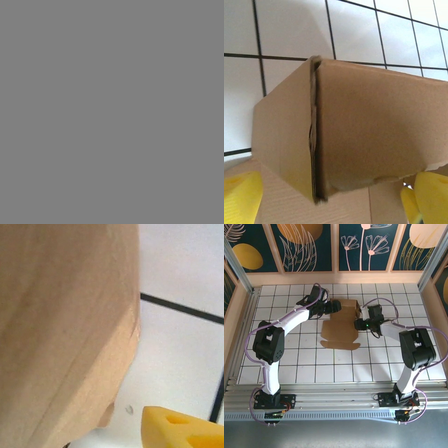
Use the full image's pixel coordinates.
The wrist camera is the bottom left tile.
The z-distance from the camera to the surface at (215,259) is 6.1 inches.
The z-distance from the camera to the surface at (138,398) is 5.7 inches.
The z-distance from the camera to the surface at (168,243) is 6.3 inches.
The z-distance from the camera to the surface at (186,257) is 6.2 inches.
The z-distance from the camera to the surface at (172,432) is 3.0 inches.
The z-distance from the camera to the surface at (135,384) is 5.7 inches.
